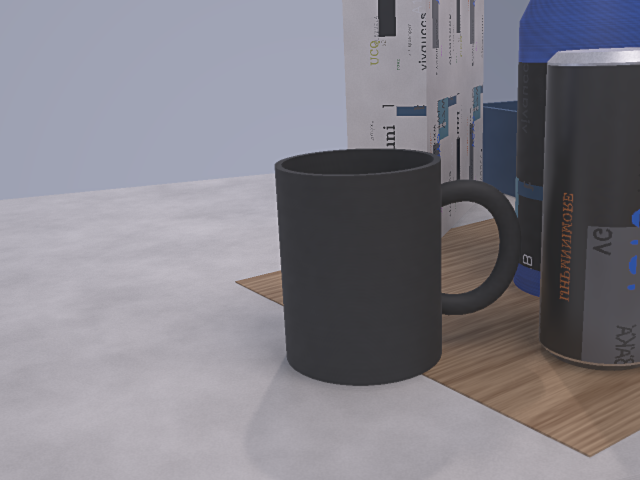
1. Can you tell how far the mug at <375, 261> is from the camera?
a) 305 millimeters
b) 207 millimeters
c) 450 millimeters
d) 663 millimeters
a)
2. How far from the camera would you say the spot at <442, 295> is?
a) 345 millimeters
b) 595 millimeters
a)
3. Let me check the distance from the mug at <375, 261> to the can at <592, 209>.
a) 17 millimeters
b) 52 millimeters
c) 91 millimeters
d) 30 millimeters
c)
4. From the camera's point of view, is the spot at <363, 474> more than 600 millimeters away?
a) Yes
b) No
b)
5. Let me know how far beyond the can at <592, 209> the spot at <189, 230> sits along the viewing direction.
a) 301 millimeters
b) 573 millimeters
a)
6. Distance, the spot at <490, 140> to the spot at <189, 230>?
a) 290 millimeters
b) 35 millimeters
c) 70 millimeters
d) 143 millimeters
a)
